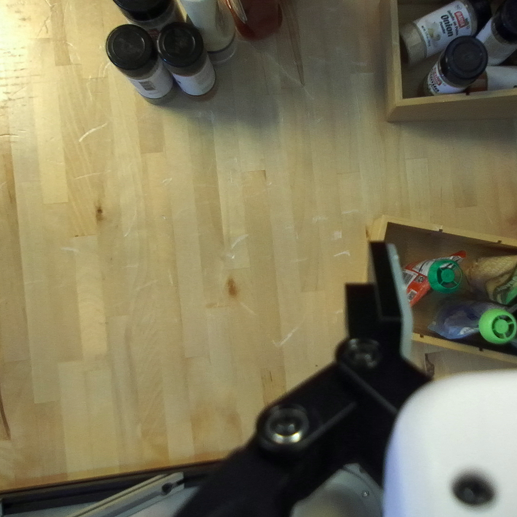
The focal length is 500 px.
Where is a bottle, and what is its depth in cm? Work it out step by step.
Location: (129, 47)
Endpoints: (113, 29), (170, 92)
Size in the image = √((170 − 113)² + (92 − 29)²) = 85 px
Actual size ≈ 8.9 cm
Distance from the camera = focal length × actual size ÷ size in the image = 500 × 8.9 ÷ 85 = 52.4 cm
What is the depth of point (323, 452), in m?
0.108
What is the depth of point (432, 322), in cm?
60.1
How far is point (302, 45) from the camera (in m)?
0.602
